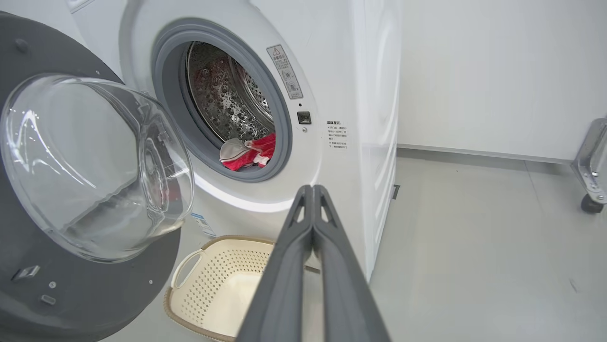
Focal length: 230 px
Question: How far away from the viewer does the cream basket @ (217, 285) sit?
Answer: 642 millimeters

Question: For this image, determine the depth of pixel (242, 101).
Answer: 658 millimeters

Question: does pixel (83, 307) exceed 400 millimeters in distance from the camera
Write 1 for yes and 0 for no.
Answer: 0

Question: Estimate depth: pixel (181, 183).
Answer: 374 millimeters

Question: Give me the difference in range between pixel (509, 147) and pixel (475, 237), the first being farther.
Answer: 118 millimeters

Question: From the camera's point of view, is pixel (287, 160) or the machine @ (342, 71) farther away?
Answer: Pixel (287, 160)

